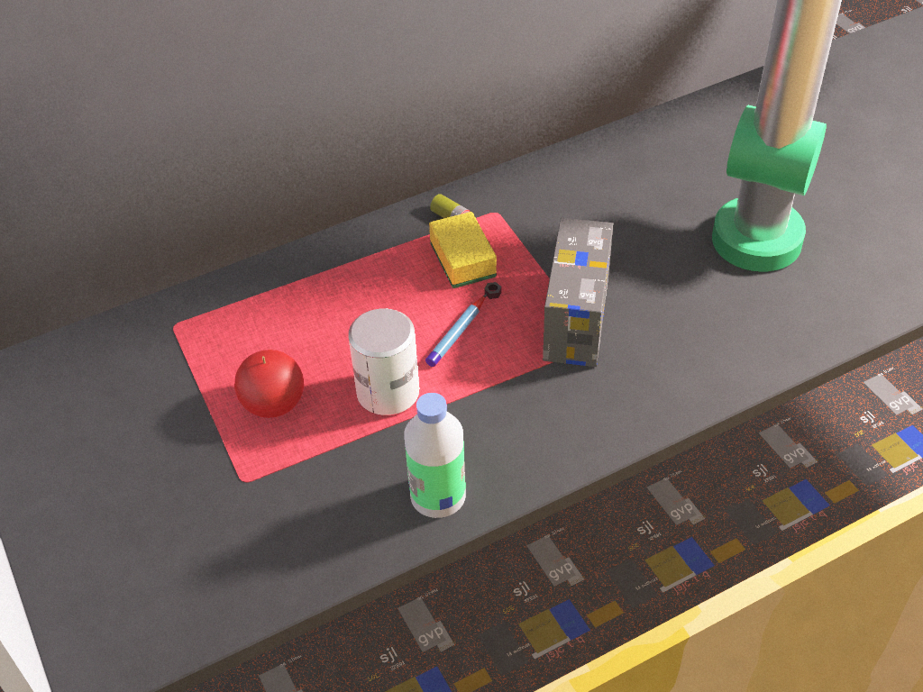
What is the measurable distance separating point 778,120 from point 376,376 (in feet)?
1.806

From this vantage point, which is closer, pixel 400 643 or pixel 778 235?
pixel 778 235

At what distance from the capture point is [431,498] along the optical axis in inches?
49.97

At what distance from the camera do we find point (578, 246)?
4.696 ft

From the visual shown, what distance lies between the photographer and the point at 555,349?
1.419 metres

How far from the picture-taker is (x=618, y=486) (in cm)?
244.1

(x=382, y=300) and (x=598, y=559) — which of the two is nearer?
(x=382, y=300)

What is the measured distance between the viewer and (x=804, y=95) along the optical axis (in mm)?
1356

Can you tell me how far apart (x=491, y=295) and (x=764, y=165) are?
14.43 inches

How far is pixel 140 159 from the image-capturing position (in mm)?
1662

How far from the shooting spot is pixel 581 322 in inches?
54.18

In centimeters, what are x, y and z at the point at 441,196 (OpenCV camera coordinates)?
(-2.7, -20.0, 160.4)

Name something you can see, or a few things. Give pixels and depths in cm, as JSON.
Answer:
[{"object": "nut", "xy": [493, 286], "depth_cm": 151.7}, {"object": "battery", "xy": [446, 206], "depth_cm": 159.3}]

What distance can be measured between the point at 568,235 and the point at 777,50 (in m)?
0.318

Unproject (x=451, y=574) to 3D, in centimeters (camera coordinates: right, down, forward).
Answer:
(-2.0, 44.2, 231.4)

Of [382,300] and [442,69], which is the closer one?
[382,300]

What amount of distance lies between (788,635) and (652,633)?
0.183 metres

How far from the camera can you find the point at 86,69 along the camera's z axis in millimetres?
1531
